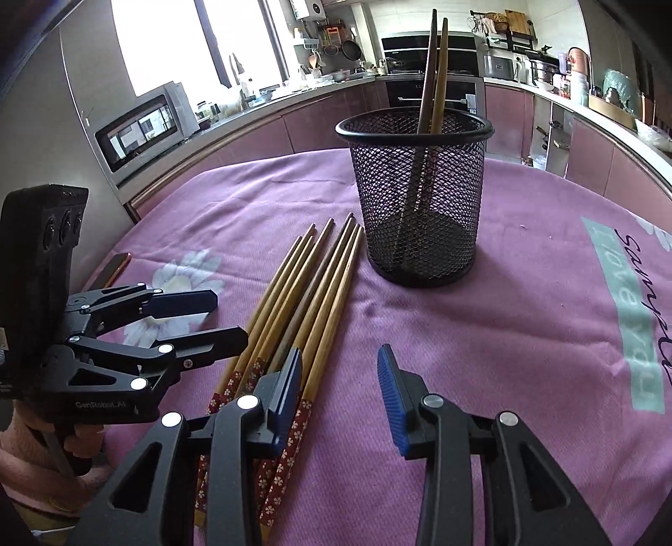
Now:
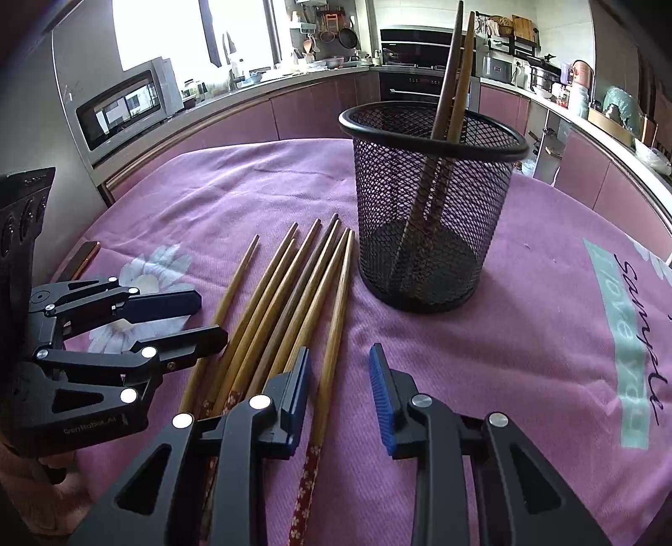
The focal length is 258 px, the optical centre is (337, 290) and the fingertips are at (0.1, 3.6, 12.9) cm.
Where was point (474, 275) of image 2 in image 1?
[468, 250]
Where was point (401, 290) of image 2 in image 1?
[402, 267]
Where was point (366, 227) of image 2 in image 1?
[370, 220]
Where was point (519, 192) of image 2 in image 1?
[515, 180]
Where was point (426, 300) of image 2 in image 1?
[425, 275]
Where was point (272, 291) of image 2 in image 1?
[292, 281]
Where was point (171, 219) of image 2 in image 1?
[198, 229]
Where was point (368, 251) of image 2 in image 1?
[373, 239]
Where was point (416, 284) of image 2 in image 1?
[415, 261]
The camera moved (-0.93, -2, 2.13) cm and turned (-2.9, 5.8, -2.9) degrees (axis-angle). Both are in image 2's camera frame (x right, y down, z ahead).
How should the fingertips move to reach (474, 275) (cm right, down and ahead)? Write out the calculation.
Same point in image 1: (468, 250)
Lens distortion: large, but it has little effect on this depth
With the camera's turn undone = (468, 250) rotated by (2.9, -5.8, 2.9) degrees = (440, 244)
Parallax in x = 440 - 474 = -34 px
Pixels from centre = 440 - 337 = 103 px
Depth = (focal length × move right - pixels from centre × move ahead) / parallax = (258 × (-0.93) - 103 × 2.13) / (-34) = (-239.94 - 219.39) / (-34) = -459.33 / (-34) = 13.5 cm
Right of the camera ≈ 8.0 cm
Down from the camera ≈ -0.9 cm
Offset = (right, down, depth) - fingertips = (8.0, -0.9, 13.5) - (0.1, 3.6, 12.9) = (7.9, -4.5, 0.6) cm
Between the fingers? no
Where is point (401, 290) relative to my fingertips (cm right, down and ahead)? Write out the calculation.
Same point in image 1: (402, 267)
Lens distortion: small
With the camera's turn undone = (402, 267) rotated by (2.9, -5.8, 2.9) degrees = (376, 257)
Parallax in y = 257 - 290 = -33 px
Pixels from centre = 257 - 290 = -33 px
Depth = (focal length × move down - pixels from centre × move ahead) / parallax = (258 × (-2) - (-33) × 2.13) / (-33) = (-516 - (-70.29)) / (-33) = -445.71 / (-33) = 13.5 cm
Right of the camera = (x - centre x) × depth / focal length = (401 - 337) × 13.5 / 258 = 3.3 cm
Down from the camera = (y - centre y) × depth / focal length = (290 - 290) × 13.5 / 258 = 0.0 cm
Offset = (right, down, depth) - fingertips = (3.3, 0.0, 13.5) - (0.1, 3.6, 12.9) = (3.2, -3.6, 0.6) cm
Between the fingers? no
